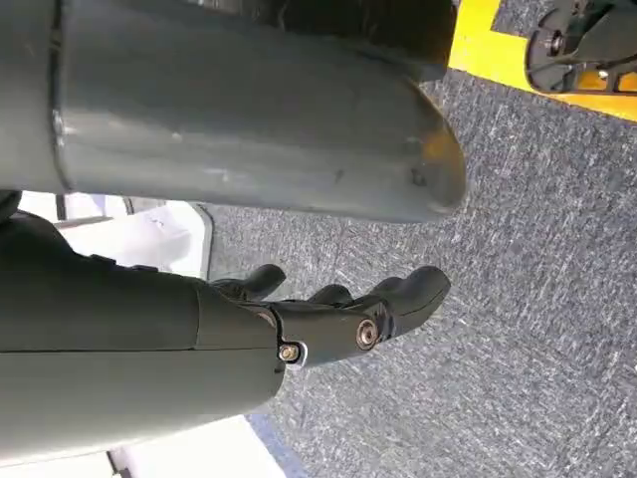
Operator: Along the viewing direction, how far away is the surface at (483, 180)? Don't use digits.
Robot: Sixty-one centimetres
Operator: Please determine how far apart the surface at (467, 353) and the surface at (249, 427) are. Don't use digits.
Robot: Eighty-two centimetres
Operator: closest to cam between the surface at (467, 353) and the surface at (525, 90)?
Robot: The surface at (525, 90)
Operator: Depth of the surface at (502, 269) from the viewer? Don't use digits.
Robot: Sixty-one centimetres
Operator: Say the depth of the surface at (457, 104). Don't use digits.
Robot: Sixty-three centimetres
Operator: Camera-wise, the surface at (607, 353) or the surface at (249, 427), which is closer?
Robot: The surface at (607, 353)
